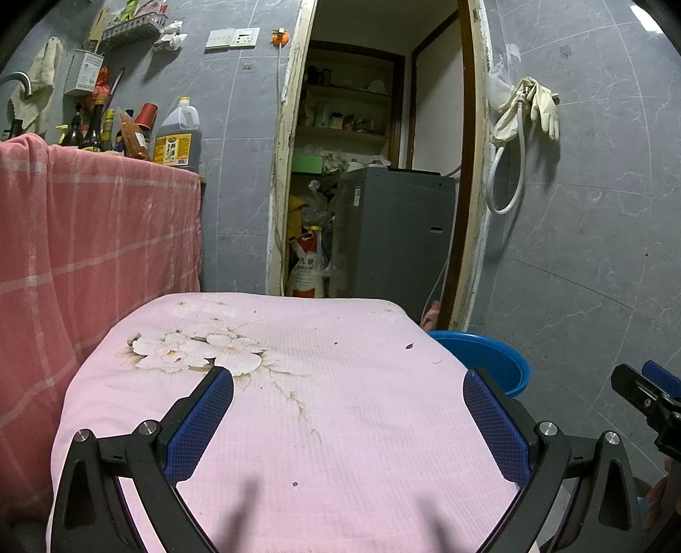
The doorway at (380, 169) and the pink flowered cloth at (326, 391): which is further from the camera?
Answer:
doorway
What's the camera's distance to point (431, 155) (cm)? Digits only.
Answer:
157.8
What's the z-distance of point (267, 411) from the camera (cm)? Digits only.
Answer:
19.5
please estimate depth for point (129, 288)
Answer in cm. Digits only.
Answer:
35.4
